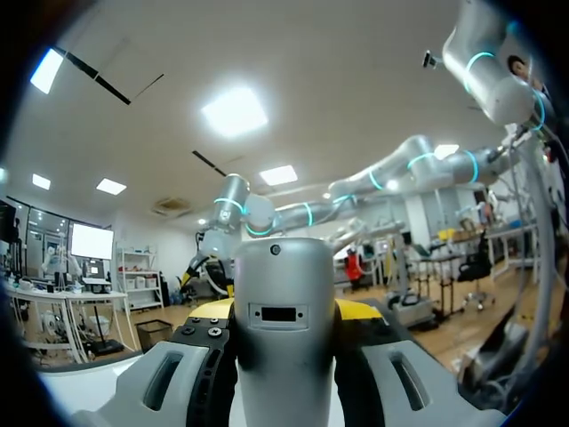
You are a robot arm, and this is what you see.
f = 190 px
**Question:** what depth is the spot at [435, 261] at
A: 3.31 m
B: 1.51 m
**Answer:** B

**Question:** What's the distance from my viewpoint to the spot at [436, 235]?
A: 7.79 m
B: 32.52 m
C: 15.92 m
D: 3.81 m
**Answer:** D

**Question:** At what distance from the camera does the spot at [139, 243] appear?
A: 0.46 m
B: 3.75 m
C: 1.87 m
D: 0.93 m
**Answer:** B

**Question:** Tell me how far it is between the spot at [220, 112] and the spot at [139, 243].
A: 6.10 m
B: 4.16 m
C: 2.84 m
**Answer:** B

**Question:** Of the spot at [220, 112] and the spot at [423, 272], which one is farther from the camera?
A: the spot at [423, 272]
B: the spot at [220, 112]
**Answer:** A

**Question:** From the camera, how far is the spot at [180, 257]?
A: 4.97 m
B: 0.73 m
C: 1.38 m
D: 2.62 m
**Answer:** A

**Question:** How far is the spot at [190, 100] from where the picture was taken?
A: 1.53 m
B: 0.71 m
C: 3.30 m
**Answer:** A

